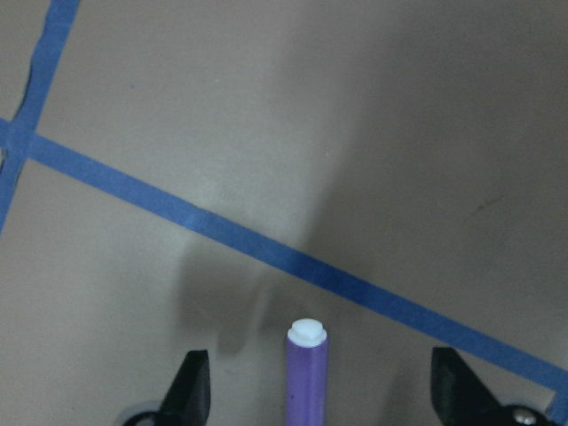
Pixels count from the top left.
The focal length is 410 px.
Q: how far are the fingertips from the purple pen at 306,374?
0.7 cm.

